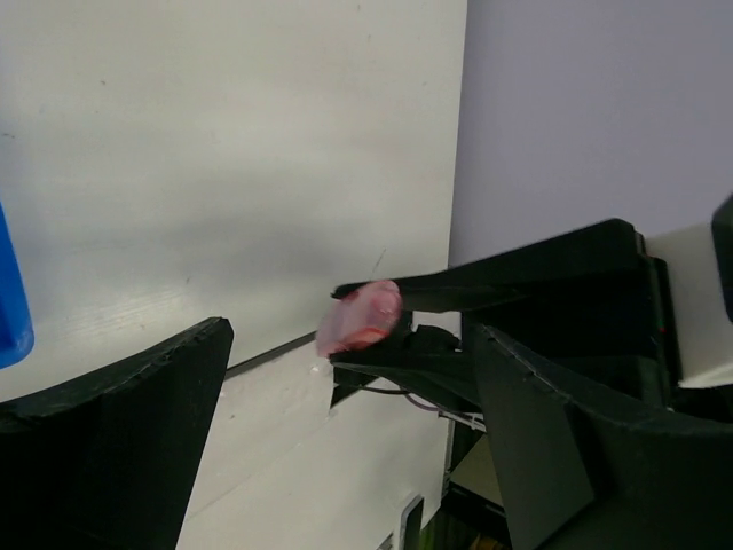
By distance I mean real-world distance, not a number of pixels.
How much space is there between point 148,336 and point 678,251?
15.94 inches

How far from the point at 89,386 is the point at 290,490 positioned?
0.608 metres

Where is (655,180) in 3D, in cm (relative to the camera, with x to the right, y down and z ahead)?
(44.3, -15.1, 68.3)

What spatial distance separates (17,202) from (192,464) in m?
0.294

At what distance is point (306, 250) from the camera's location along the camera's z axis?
0.554 m

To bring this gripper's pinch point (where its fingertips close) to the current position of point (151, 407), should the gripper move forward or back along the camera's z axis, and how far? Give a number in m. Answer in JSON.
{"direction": "back", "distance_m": 0.051}

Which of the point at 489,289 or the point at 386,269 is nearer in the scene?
the point at 489,289

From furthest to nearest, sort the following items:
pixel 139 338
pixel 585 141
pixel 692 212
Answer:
pixel 585 141 > pixel 692 212 > pixel 139 338

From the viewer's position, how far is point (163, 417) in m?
0.104

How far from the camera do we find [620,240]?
0.167m

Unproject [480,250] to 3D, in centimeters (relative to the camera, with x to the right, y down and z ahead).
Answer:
(22.2, -5.6, 88.0)

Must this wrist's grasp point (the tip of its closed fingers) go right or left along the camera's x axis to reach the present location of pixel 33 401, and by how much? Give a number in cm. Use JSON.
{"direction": "left", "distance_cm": 5.3}

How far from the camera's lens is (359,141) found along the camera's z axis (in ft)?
1.943

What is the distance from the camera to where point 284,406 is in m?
0.572

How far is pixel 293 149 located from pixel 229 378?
263 mm

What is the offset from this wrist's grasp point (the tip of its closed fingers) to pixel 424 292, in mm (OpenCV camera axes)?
(31, -11, 43)

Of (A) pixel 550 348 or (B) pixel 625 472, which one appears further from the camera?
(A) pixel 550 348

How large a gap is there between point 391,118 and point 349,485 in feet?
1.925

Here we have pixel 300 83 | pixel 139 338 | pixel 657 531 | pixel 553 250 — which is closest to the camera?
pixel 657 531

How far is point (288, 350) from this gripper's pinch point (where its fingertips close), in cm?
42.8

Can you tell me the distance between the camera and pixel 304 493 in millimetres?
651

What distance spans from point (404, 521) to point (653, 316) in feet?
3.018

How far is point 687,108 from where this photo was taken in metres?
0.639

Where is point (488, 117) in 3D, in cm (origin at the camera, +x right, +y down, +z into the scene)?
(22.0, -29.2, 81.0)

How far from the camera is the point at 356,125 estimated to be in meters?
0.582

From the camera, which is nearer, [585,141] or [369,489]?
[585,141]

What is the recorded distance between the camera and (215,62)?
41.0 centimetres
